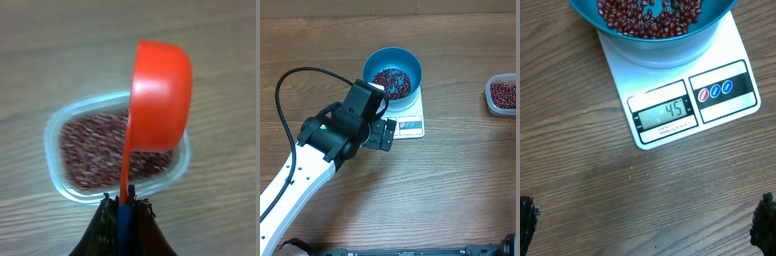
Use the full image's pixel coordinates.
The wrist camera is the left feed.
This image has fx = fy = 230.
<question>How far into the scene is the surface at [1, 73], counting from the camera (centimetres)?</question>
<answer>roughly 34.0cm</answer>
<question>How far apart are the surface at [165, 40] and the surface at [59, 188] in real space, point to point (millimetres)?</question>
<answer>roughly 262mm</answer>
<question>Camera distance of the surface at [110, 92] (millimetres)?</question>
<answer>roughly 340mm</answer>
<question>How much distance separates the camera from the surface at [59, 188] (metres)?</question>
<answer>roughly 0.250m</answer>
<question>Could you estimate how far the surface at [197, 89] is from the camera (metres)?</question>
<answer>roughly 0.345m</answer>
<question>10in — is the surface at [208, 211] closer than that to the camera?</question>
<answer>no</answer>
